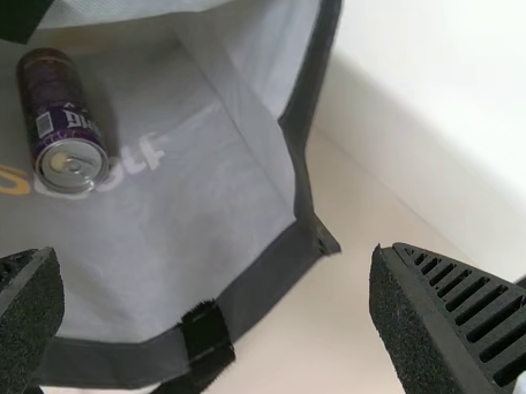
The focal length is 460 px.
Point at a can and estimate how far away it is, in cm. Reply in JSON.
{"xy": [65, 138], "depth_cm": 34.7}
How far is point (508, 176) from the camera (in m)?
0.35
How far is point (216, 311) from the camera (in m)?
0.25
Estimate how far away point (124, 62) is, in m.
0.47
